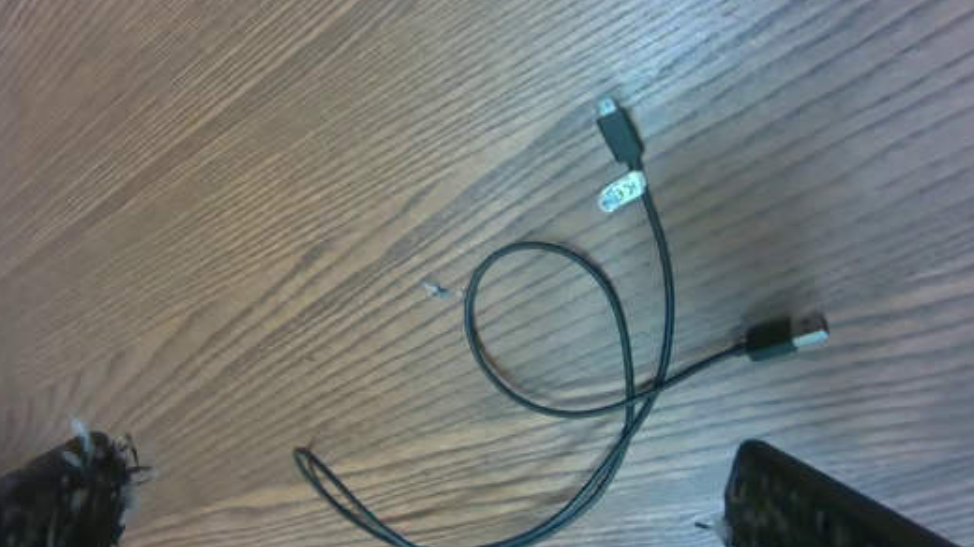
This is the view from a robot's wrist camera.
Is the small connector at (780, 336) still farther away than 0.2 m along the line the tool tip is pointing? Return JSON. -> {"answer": false}
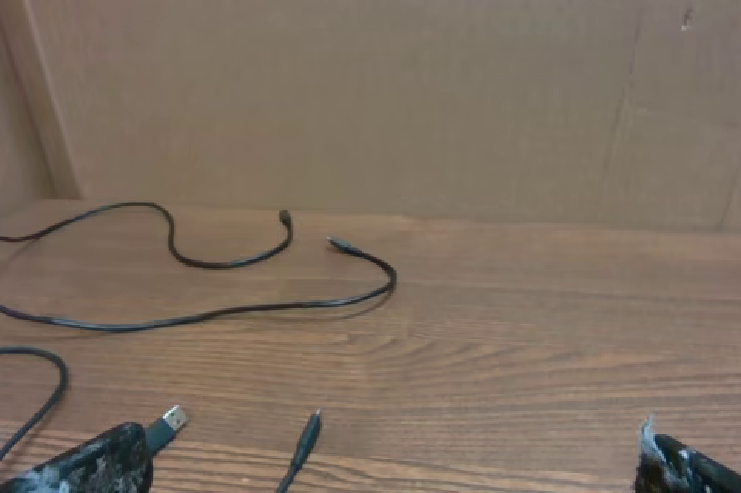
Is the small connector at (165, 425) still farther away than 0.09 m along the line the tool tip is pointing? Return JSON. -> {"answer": true}
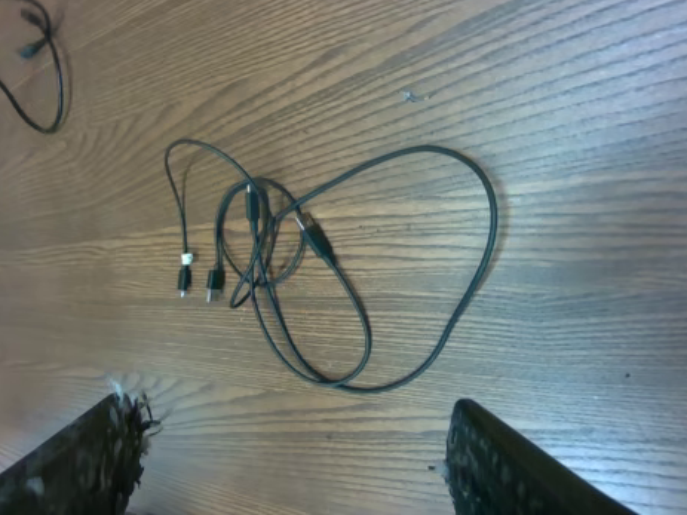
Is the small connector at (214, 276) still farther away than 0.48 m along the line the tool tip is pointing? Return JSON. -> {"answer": false}
